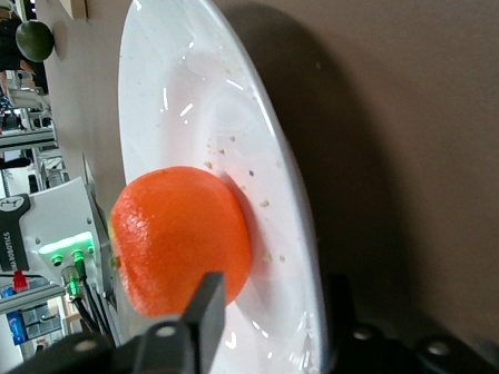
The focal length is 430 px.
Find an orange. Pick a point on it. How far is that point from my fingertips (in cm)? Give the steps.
Where the fingertips would meet: pixel (276, 298), depth: about 16.4 cm
Orange: pixel (179, 228), depth: about 18.7 cm
Forward = object depth - fingertip depth = 18.7 - 16.4 = 2.3 cm
Right of the fingertips: about -4.3 cm
Down from the fingertips: about -2.2 cm
Total distance = sqrt(forward^2 + right^2 + down^2) = sqrt(2.3^2 + (-4.3)^2 + (-2.2)^2) = 5.3 cm
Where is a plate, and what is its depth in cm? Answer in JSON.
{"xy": [194, 101], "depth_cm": 22.8}
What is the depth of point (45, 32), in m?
0.85
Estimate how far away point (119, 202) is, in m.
0.20
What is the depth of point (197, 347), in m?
0.13
